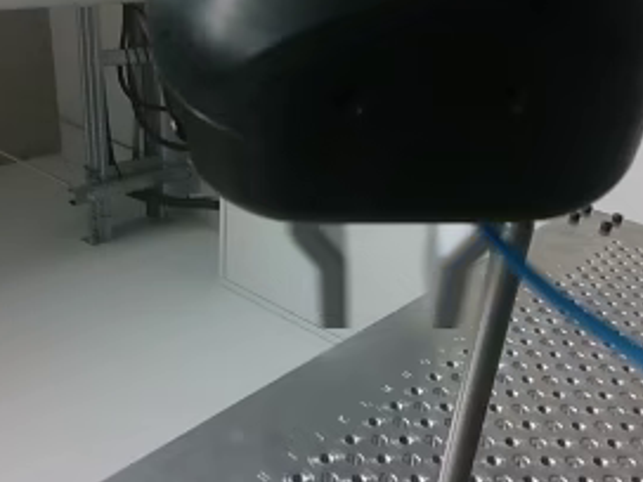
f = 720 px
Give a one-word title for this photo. Workbench
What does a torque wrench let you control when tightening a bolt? How much twisting force is applied
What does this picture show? A dark, rounded device with two gray gripper fingers hangs over a metal surface full of holes, with a pale floor and a metal frame with cables in the background.
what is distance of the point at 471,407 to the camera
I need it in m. 0.3 m
